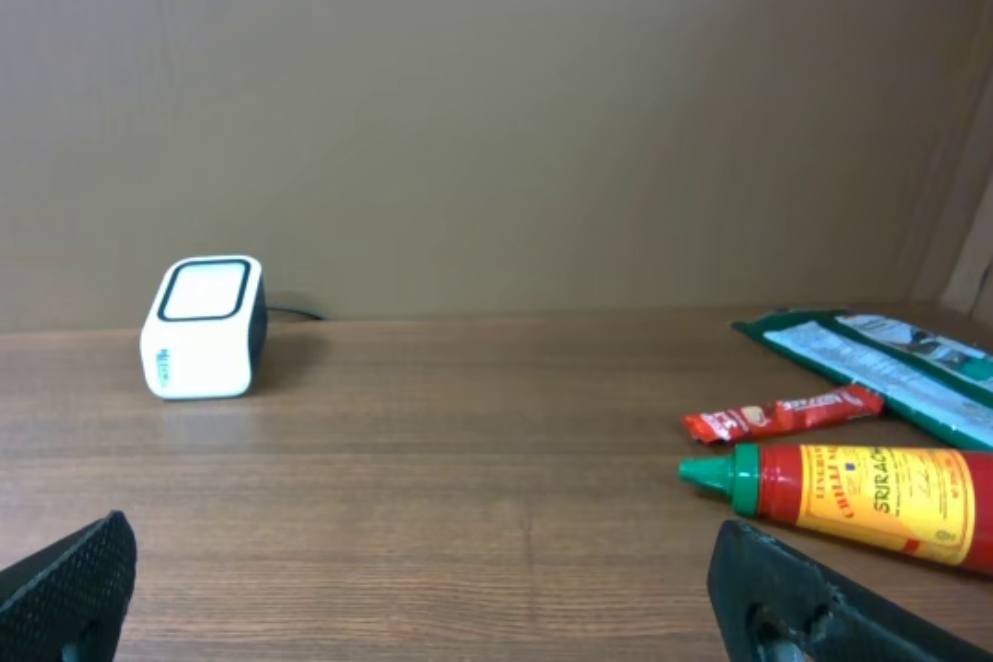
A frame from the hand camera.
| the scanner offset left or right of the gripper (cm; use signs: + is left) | 18.2 |
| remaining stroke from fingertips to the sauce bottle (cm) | 18.1 |
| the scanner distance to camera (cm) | 49.1 |
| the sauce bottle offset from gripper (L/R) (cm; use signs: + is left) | -23.8 |
